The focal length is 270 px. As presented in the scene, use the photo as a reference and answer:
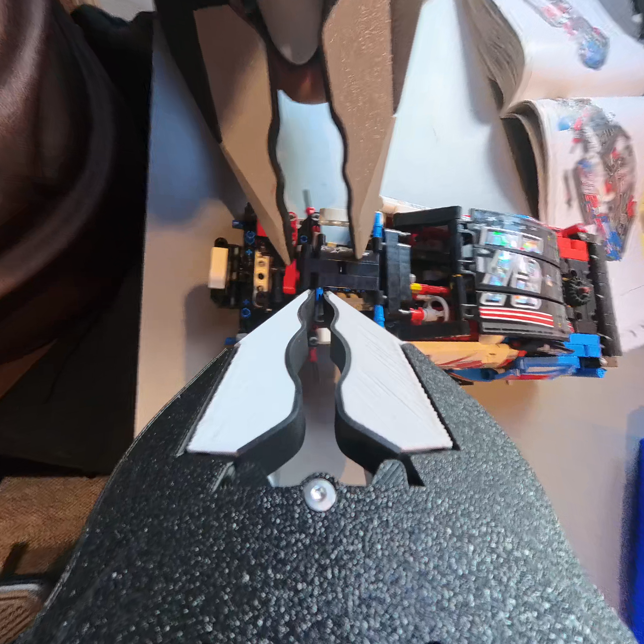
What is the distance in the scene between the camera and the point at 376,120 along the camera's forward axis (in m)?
0.113

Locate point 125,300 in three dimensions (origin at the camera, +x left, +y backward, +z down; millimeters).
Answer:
(170, -234, -19)

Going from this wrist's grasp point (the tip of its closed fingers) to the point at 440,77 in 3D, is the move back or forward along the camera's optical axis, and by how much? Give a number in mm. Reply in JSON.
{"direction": "forward", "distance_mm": 108}

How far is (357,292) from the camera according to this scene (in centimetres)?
15.7

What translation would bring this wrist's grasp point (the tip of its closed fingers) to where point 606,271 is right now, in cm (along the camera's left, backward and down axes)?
(-22.4, -6.0, -2.6)

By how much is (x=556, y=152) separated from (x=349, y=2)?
0.256 metres

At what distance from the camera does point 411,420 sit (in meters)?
0.071

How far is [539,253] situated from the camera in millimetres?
166

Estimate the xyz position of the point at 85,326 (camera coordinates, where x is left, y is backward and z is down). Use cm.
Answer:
(19.6, -22.4, 0.3)

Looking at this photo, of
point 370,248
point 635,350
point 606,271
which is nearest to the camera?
point 370,248

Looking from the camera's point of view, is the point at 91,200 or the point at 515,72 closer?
the point at 91,200

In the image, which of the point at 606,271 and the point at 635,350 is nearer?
the point at 606,271

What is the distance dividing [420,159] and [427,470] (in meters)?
0.260

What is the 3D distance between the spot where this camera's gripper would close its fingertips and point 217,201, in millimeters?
105

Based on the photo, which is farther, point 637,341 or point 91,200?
point 637,341

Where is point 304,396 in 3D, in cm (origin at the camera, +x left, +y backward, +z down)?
(1.2, -18.3, 5.1)

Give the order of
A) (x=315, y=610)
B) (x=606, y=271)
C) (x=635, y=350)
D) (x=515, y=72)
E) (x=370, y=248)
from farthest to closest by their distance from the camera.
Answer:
1. (x=635, y=350)
2. (x=515, y=72)
3. (x=606, y=271)
4. (x=370, y=248)
5. (x=315, y=610)

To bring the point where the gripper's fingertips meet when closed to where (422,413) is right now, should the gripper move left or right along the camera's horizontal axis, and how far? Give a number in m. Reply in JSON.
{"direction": "right", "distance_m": 0.027}

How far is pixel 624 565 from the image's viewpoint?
235 millimetres

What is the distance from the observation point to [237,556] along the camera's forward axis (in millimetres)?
44

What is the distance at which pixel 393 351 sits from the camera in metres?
0.094

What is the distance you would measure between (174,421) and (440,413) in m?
0.070

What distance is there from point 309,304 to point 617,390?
0.334 meters

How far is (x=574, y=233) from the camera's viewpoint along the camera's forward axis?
0.213 m

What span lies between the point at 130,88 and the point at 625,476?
60.9cm

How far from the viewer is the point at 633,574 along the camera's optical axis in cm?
23.6

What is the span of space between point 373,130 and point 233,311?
12.7cm
